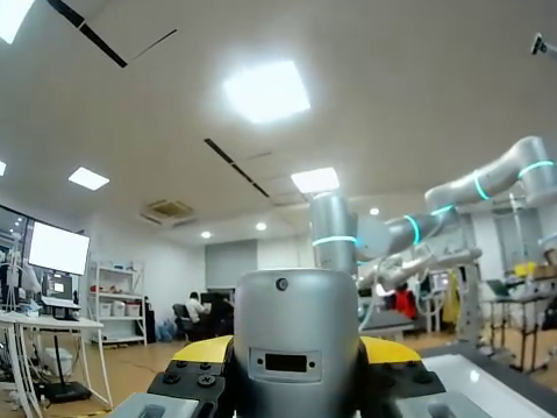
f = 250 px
The camera's distance to the point at <106, 207> comes out to 13 feet.
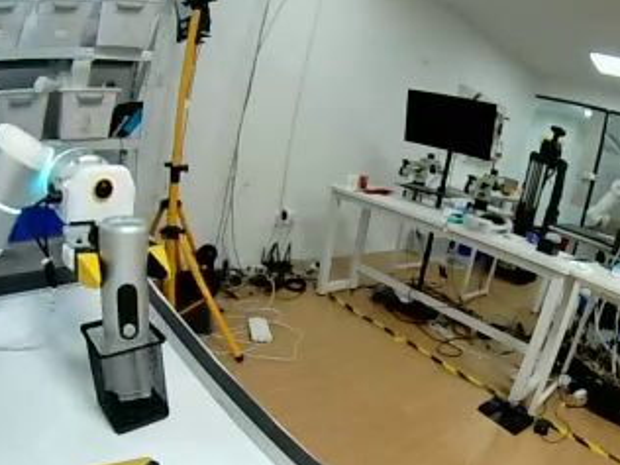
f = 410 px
The camera's distance to the point at <609, 110> comes out to 14 feet.
